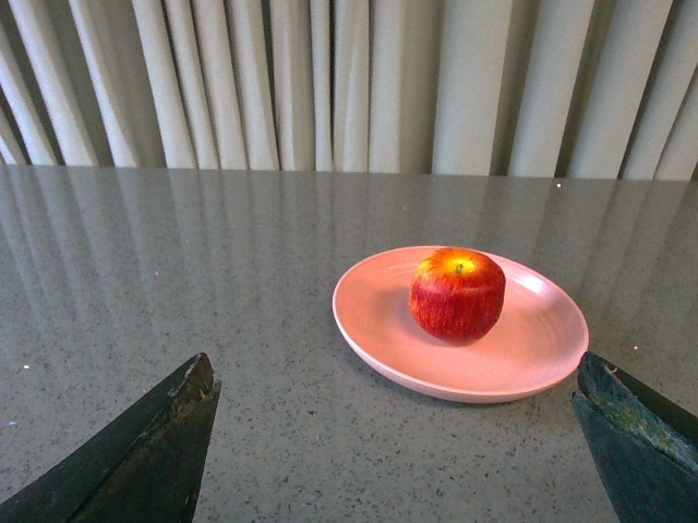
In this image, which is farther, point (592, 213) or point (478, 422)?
point (592, 213)

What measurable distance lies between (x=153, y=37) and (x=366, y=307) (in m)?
0.534

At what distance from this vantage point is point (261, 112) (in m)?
0.678

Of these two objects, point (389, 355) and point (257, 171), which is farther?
point (257, 171)

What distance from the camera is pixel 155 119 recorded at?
2.324 feet

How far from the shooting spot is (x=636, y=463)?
0.262 ft

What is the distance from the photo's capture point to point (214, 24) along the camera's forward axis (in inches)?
23.88

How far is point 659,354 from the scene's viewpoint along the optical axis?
0.336 metres

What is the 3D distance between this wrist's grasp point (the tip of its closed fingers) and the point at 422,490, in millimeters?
167

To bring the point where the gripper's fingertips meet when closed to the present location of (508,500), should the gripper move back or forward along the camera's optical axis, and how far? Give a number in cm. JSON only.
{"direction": "forward", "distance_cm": 12.7}

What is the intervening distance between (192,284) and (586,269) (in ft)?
1.314

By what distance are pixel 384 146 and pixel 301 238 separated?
277 millimetres

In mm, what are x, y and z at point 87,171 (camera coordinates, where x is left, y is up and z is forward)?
(438, 162, 726)

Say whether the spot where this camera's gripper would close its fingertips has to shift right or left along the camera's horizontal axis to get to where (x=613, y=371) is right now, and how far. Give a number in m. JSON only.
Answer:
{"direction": "right", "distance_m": 0.045}

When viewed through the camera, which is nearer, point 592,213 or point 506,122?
point 592,213

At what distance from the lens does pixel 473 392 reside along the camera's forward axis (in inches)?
10.31

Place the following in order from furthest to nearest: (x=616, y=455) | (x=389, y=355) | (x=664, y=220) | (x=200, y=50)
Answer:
1. (x=200, y=50)
2. (x=664, y=220)
3. (x=389, y=355)
4. (x=616, y=455)

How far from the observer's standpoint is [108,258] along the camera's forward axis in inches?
18.05

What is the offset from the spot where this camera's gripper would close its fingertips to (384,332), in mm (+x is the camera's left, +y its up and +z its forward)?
(-20, -30, 245)

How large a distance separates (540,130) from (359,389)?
566mm

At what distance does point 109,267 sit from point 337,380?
0.285m

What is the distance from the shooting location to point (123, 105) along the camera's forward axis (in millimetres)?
689

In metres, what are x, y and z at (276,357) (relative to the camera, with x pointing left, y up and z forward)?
(0.054, -0.067, 0.325)

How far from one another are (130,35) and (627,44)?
2.357ft

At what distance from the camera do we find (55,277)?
42.3cm

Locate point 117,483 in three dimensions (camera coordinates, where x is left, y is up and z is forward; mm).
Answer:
(34, -32, 64)

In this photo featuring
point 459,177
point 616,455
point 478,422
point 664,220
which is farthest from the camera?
point 459,177
